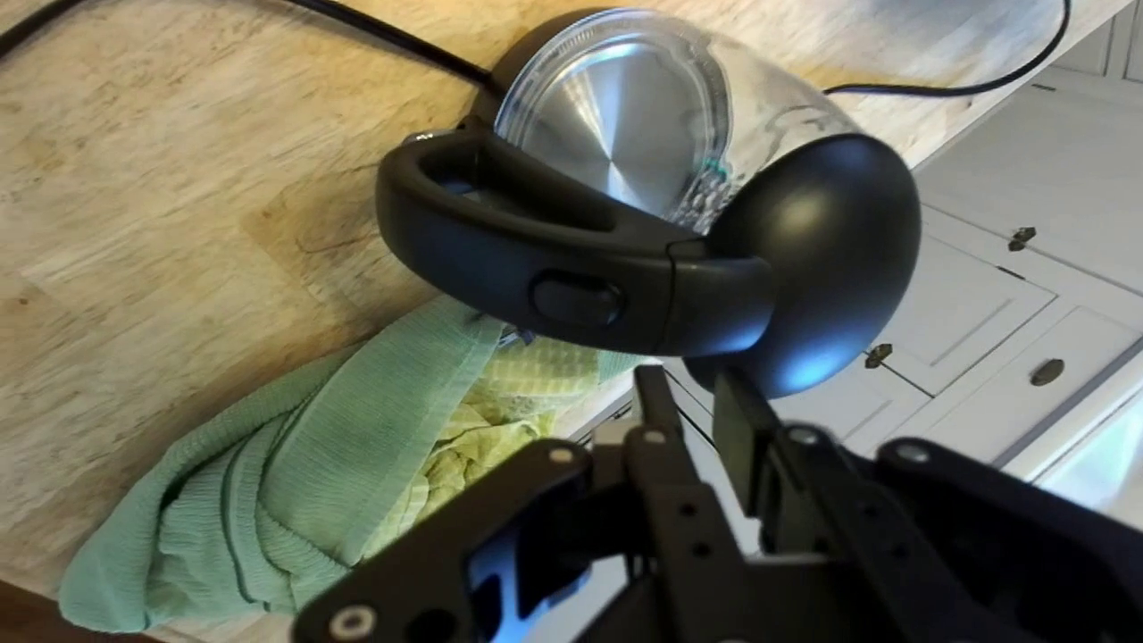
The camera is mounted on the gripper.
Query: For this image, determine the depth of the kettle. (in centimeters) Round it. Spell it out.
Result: Twenty-three centimetres
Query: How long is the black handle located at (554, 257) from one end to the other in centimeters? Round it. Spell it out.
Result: Fifteen centimetres
